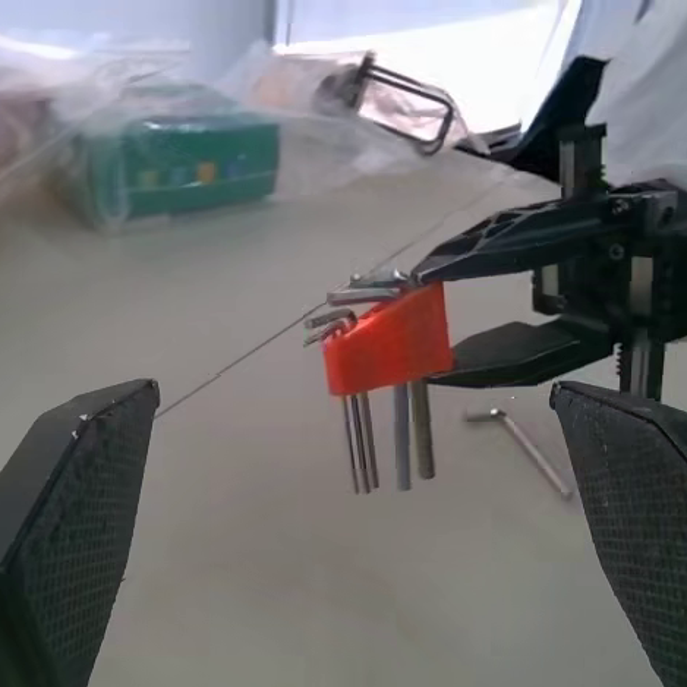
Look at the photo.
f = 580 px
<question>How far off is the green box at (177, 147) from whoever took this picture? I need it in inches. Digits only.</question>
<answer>17.9</answer>
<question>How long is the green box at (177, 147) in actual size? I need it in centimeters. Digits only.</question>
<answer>19.0</answer>
